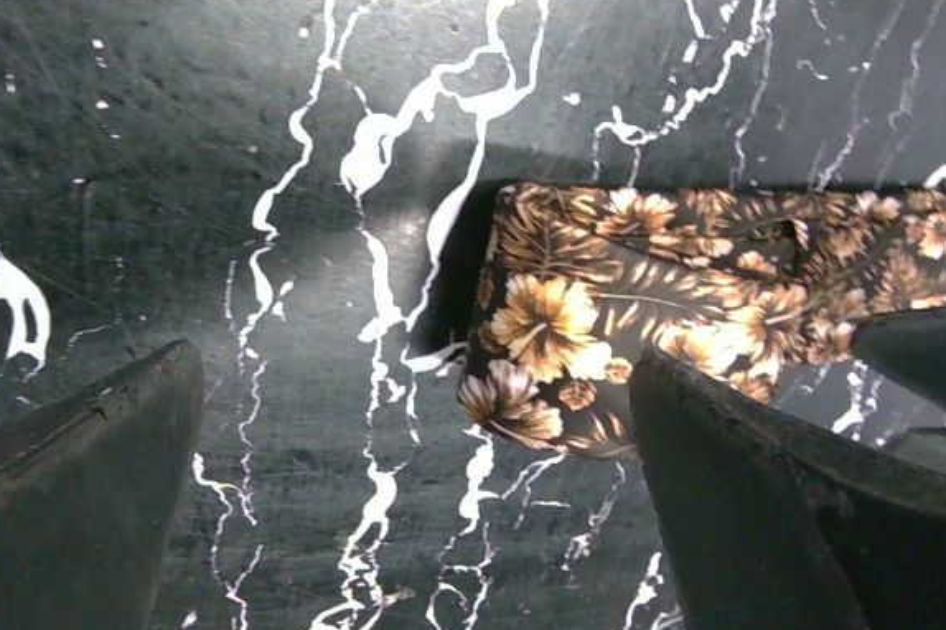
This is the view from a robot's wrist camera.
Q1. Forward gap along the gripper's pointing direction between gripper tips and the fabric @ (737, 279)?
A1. 1.2in

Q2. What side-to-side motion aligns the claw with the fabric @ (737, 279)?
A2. Right: 3.1in

